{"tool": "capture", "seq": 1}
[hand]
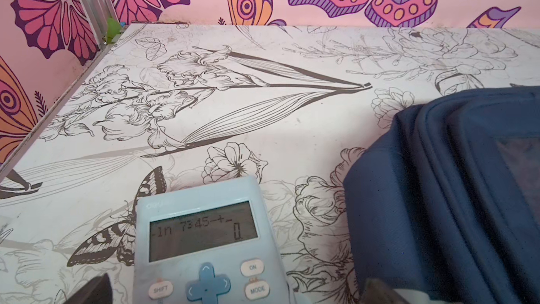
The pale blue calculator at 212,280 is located 1.6 inches from the end effector's fingertips.
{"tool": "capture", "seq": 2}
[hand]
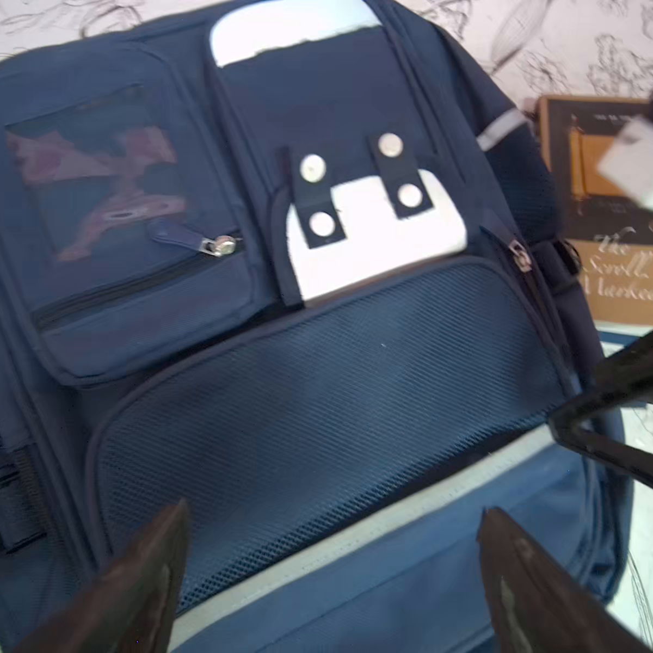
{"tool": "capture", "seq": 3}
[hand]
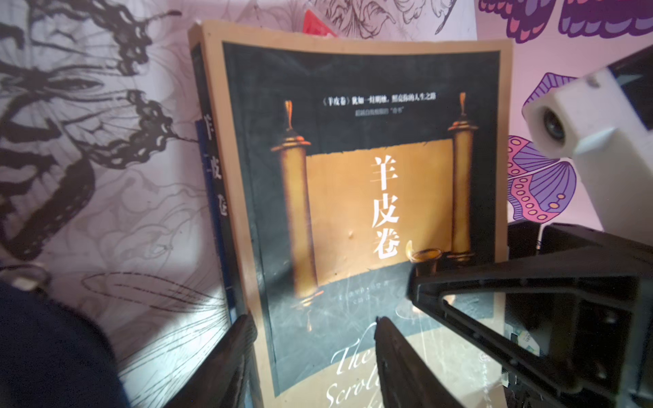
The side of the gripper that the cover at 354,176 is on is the right.
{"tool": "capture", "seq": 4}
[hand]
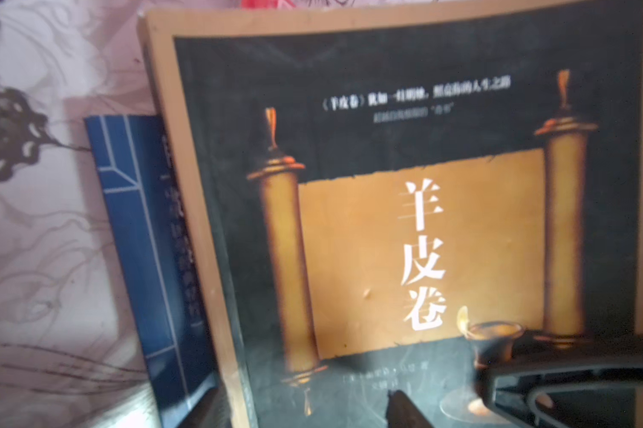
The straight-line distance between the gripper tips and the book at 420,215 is 2.8 inches.
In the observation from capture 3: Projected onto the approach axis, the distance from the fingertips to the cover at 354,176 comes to 1.3 inches.
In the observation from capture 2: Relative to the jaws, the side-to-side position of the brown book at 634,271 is 9.1 inches to the right.
